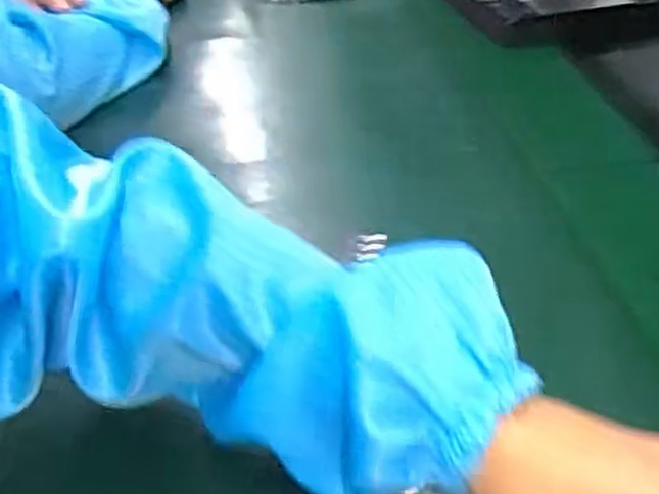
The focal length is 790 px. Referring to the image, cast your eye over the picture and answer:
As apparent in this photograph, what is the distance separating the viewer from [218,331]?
12.74 inches

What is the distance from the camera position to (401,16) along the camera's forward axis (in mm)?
813

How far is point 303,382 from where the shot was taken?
12.50 inches

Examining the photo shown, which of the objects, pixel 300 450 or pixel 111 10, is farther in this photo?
pixel 111 10

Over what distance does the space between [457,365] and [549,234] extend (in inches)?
11.69

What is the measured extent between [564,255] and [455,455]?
0.30 meters

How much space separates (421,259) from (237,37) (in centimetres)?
50.4

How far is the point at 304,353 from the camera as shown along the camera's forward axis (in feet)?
1.03

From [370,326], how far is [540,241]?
0.30 m

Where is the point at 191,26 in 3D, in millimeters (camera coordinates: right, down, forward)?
(-129, -210, 784)

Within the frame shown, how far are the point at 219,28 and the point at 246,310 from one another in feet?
1.70

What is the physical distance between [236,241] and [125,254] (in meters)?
0.04

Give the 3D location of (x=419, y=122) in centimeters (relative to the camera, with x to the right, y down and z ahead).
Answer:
(7.5, -10.3, 65.4)

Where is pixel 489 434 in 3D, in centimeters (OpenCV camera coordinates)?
(5.9, 6.9, 28.3)

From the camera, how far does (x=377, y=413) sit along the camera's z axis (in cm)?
28.6

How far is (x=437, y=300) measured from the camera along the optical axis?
30.5 cm

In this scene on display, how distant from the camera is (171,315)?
32.8 cm

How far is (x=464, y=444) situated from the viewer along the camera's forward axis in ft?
0.93

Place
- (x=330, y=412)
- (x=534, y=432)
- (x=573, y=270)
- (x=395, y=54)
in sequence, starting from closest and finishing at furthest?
(x=534, y=432) → (x=330, y=412) → (x=573, y=270) → (x=395, y=54)

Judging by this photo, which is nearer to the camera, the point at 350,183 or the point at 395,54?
the point at 350,183

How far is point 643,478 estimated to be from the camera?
0.26m

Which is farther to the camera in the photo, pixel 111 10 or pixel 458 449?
pixel 111 10

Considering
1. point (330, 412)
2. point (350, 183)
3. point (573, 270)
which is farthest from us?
point (350, 183)
